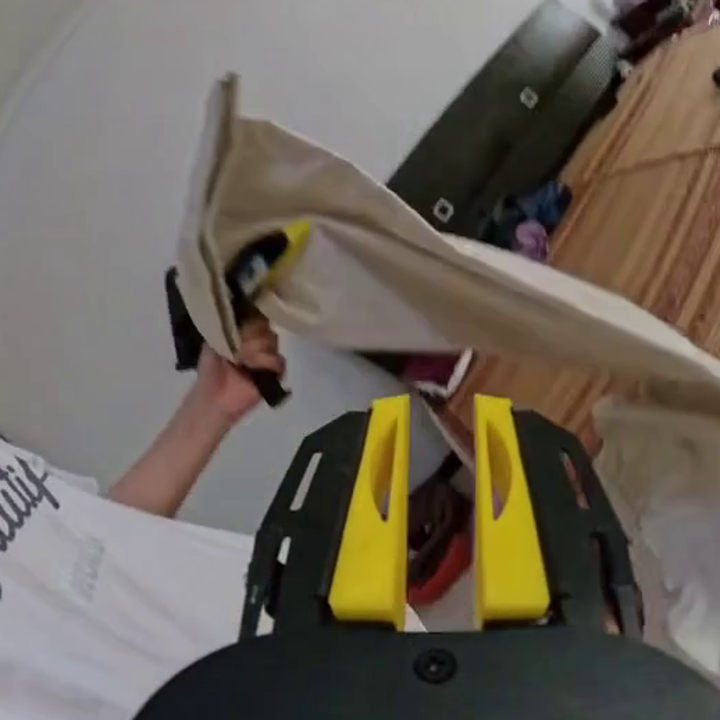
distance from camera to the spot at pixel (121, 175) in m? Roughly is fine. approx. 1.5 m
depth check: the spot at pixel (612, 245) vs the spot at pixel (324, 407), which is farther the spot at pixel (324, 407)
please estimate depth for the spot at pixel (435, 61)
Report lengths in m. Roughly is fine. approx. 1.5 m
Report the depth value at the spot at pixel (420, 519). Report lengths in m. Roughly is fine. approx. 1.9 m
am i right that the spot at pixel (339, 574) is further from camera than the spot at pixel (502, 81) no
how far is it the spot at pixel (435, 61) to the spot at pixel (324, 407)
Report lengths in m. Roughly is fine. approx. 1.7 m
